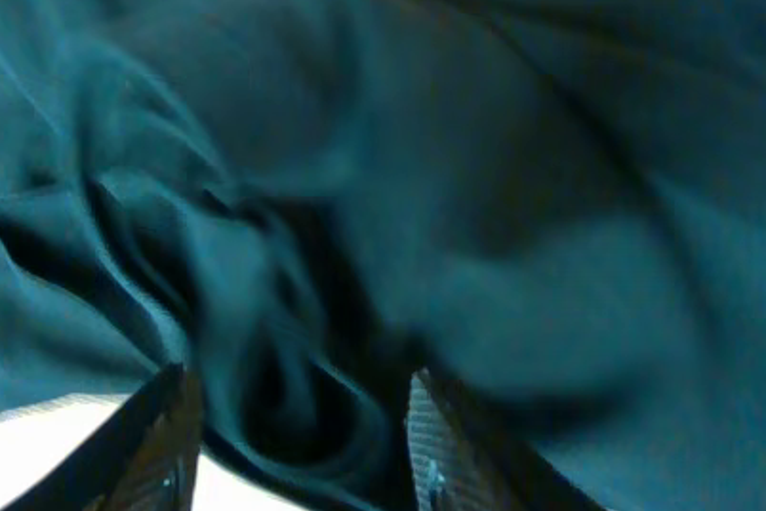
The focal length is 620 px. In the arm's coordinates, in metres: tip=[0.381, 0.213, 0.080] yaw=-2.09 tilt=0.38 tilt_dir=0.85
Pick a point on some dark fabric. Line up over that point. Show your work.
Dark fabric: at (683, 306)
Spot straight below the gripper: (421, 193)
Error right in the picture ≈ 0.062 m
Error up in the picture ≈ -0.005 m
Picture right, in the arm's axes = (cos(yaw), sin(yaw)) = (cos(-2.09), sin(-2.09)) = (-0.496, -0.868)
Picture up, in the arm's axes = (-sin(yaw), cos(yaw)) = (0.868, -0.496)
Move = error right × picture right + error up × picture up = 0.062 × (-0.496, -0.868) + (-0.005) × (0.868, -0.496) = (-0.035, -0.051) m
Target = tip + move = (0.381, 0.213) + (-0.035, -0.051) = (0.346, 0.162) m
Length of the move = √((-0.035)² + (-0.051)²) = 0.062 m
Lined up before moving (within 0.02 m)? 0.062 ≥ 0.02, so no
